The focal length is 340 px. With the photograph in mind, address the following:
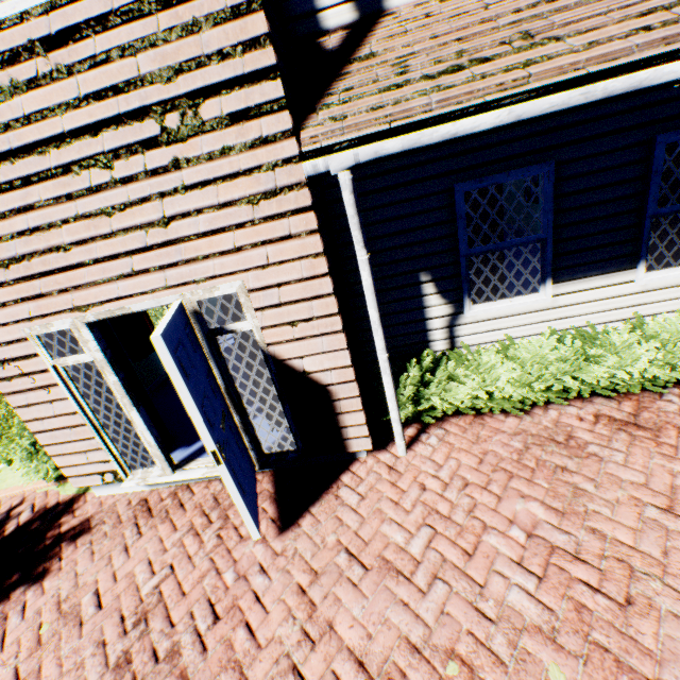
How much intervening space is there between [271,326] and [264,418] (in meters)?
2.19

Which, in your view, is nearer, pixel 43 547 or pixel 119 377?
pixel 119 377

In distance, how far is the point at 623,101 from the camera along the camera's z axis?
11.1 ft

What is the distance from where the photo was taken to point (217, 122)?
268cm

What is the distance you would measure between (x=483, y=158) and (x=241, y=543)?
4.81m

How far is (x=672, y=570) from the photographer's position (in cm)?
246

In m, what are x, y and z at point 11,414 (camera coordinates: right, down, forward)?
(-9.26, 2.11, 9.58)

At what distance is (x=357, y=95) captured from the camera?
2.75 metres

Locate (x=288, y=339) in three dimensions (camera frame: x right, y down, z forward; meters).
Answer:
(-0.52, -0.01, 3.46)

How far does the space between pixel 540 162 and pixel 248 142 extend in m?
3.04

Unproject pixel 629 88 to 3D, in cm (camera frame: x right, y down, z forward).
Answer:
(188, -163, 220)

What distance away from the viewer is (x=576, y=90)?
2.21 m

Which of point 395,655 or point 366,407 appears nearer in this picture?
point 395,655

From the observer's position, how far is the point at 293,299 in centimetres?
327

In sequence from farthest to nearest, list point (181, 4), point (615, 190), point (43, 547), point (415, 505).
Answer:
point (43, 547)
point (615, 190)
point (415, 505)
point (181, 4)

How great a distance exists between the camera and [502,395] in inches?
164

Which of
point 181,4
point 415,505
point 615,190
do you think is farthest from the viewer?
point 615,190

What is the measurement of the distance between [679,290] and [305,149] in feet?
15.5

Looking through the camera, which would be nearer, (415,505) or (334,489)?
(415,505)

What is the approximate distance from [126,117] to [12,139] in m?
1.04

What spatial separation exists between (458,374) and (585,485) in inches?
65.1

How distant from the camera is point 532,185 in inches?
400

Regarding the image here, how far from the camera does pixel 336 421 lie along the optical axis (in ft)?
12.7
